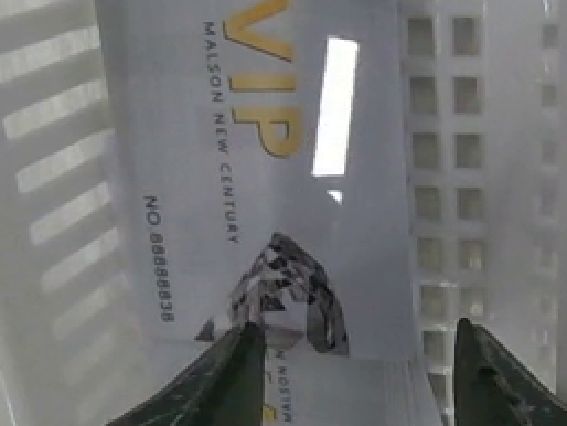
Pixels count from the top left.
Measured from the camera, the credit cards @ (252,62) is 145 mm away.
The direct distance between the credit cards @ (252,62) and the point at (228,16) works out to 8 mm.
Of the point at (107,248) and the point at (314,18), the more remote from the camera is the point at (107,248).
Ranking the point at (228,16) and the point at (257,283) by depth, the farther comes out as the point at (257,283).
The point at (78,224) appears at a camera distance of 168 mm.
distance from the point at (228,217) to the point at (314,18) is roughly 43 mm
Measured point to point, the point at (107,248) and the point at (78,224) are 10 mm apart.
